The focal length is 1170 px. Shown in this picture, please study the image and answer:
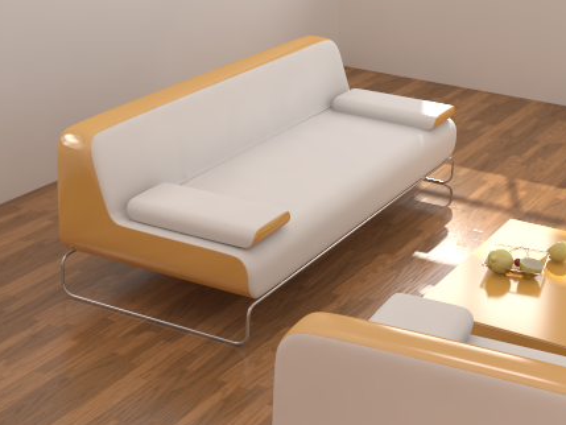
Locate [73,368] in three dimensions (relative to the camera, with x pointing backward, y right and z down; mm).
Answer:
(-3940, -696, 519)

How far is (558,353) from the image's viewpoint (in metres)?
3.89

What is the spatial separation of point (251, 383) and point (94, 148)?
1019 mm

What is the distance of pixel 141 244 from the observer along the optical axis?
4.19 metres

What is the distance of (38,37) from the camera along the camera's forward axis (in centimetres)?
528

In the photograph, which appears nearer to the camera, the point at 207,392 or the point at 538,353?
the point at 538,353

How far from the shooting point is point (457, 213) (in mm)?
5393

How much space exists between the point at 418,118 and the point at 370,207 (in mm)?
756

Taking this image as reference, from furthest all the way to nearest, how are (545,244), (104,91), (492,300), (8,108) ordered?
(104,91)
(8,108)
(545,244)
(492,300)

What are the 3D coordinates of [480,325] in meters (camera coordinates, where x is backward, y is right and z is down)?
(-4.01, 0.68, 0.39)

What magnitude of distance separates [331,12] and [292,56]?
2.37m

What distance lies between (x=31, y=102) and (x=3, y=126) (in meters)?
0.19

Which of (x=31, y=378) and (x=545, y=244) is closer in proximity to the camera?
(x=31, y=378)

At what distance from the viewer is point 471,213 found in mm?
5402

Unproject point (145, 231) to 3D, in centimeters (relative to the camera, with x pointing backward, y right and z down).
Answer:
(-416, -48, 7)

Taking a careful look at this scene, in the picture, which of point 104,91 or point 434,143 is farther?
point 104,91

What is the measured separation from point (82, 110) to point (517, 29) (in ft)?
9.61

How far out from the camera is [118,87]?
19.2 ft

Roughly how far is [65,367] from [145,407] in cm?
38

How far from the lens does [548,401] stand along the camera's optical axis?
2592mm

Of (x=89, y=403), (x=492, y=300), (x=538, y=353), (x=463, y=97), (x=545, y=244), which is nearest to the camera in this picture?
(x=538, y=353)

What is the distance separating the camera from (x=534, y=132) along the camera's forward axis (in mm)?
6619

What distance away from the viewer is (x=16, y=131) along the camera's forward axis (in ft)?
17.4
